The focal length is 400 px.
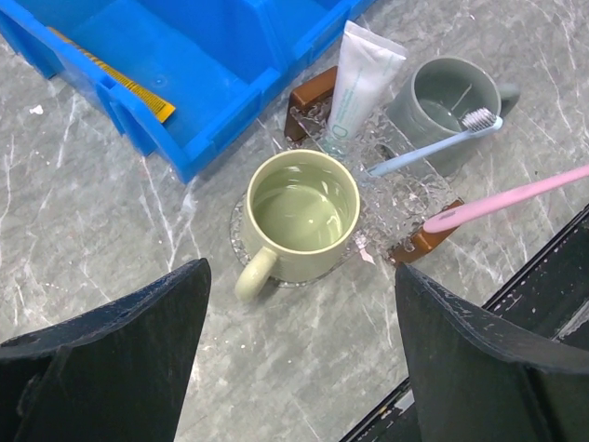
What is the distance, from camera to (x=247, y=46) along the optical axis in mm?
402

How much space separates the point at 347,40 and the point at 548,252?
32.7 centimetres

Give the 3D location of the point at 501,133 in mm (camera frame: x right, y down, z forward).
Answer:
(252, -107, 474)

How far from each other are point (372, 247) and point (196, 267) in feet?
0.968

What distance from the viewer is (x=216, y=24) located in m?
0.409

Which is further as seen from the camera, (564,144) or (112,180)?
(564,144)

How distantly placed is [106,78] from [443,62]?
12.06 inches

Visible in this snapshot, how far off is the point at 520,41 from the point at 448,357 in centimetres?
58.7

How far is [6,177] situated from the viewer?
39.6cm

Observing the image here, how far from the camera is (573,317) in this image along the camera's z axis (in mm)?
404

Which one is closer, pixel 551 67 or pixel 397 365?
pixel 397 365

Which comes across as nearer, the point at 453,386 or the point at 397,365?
the point at 453,386

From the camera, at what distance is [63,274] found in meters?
0.373

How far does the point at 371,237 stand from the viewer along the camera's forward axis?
40.9cm

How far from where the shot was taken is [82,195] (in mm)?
398

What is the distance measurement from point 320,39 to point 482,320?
0.401 metres

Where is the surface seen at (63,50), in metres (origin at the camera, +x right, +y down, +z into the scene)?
(-0.178, -0.132, 0.321)

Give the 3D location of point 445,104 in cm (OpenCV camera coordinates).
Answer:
(17.4, -13.4, 45.2)

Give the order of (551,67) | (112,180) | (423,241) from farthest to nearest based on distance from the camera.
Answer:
1. (551,67)
2. (112,180)
3. (423,241)

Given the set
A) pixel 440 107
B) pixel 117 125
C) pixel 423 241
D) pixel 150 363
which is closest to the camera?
pixel 150 363

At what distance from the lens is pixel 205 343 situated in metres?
0.366

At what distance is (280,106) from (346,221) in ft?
0.538

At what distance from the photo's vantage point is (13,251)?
0.375 m
